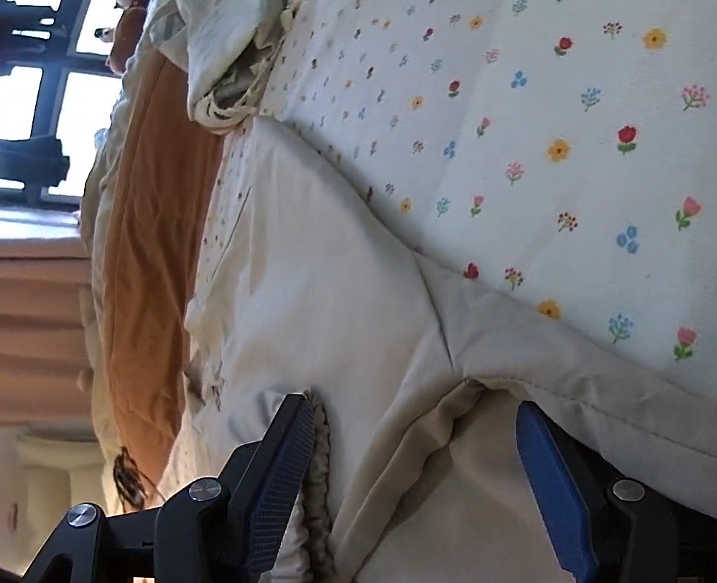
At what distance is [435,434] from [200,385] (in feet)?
1.615

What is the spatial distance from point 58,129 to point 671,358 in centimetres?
259.9

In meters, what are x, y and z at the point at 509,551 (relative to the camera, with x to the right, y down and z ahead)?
(0.044, 0.079, 0.111)

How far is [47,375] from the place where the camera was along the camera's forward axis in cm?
145.3

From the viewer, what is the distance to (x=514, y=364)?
0.109 m

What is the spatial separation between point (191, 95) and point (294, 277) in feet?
1.023

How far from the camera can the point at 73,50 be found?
5.445 feet

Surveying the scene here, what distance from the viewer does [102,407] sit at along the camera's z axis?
3.623 ft

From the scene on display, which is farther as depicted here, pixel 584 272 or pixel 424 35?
pixel 424 35

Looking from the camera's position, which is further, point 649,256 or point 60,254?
point 60,254

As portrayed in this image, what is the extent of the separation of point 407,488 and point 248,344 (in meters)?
0.232

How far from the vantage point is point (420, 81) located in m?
0.185

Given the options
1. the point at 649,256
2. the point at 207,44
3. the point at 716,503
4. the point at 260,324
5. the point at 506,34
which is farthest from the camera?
the point at 207,44

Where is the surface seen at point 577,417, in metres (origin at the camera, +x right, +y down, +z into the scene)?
(0.048, 0.029, 0.087)

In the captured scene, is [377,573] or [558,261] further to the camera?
[377,573]

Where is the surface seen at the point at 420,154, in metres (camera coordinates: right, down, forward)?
(0.026, -0.058, 0.181)

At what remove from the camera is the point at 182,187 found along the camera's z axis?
656 millimetres

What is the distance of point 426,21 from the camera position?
18.4 centimetres

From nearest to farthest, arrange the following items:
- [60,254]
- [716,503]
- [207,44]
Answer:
1. [716,503]
2. [207,44]
3. [60,254]

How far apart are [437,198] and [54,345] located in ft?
5.846

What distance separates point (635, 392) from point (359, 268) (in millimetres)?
132

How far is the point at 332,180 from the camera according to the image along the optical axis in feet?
0.736

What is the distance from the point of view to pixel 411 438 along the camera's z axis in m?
0.140
